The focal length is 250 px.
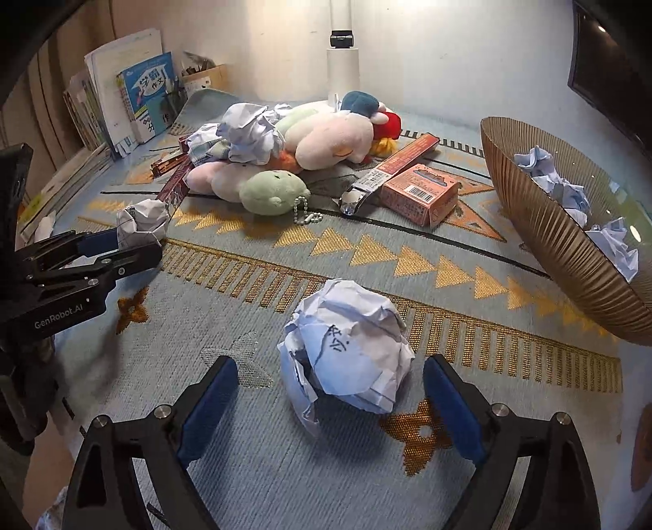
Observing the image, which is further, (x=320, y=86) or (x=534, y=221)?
(x=320, y=86)

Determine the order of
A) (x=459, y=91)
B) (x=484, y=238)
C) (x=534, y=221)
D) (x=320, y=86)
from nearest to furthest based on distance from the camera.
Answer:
(x=534, y=221) < (x=484, y=238) < (x=459, y=91) < (x=320, y=86)

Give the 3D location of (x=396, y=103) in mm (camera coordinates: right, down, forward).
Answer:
(115, -313, 333)

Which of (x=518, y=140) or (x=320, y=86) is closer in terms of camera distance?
(x=518, y=140)

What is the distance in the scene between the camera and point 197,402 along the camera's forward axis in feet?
0.235

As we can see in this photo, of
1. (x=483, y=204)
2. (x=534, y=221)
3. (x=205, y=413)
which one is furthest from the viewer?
(x=483, y=204)

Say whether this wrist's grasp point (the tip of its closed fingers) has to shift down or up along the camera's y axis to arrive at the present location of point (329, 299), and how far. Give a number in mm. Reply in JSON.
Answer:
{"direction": "up", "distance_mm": 32}

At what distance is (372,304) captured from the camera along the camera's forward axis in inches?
3.57

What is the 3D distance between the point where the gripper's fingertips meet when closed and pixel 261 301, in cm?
5.1

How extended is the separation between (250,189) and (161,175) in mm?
218

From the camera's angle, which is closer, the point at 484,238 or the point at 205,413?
the point at 205,413

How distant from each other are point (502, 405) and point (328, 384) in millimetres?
62

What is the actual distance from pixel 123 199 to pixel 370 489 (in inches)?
15.56

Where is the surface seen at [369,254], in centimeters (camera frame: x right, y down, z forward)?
(2.6, -2.1, 15.7)

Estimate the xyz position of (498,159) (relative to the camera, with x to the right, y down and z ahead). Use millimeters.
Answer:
(106, -80, 116)

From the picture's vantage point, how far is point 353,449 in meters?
0.094

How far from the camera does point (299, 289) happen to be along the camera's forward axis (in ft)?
0.473

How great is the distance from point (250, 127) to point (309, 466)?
20.4 cm

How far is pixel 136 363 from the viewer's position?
11.8cm

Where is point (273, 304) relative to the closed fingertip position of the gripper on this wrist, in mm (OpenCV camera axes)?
(-32, -27, 10)

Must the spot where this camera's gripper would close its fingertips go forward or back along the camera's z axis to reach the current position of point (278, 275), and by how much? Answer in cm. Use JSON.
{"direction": "forward", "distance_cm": 2.1}

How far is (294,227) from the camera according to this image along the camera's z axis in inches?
6.88

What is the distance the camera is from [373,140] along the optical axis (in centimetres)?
22.3

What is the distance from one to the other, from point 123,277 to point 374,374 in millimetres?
161

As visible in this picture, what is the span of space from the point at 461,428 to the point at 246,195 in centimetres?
17.6

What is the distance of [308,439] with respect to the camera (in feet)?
0.320

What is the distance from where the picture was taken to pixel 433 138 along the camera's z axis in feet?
0.755
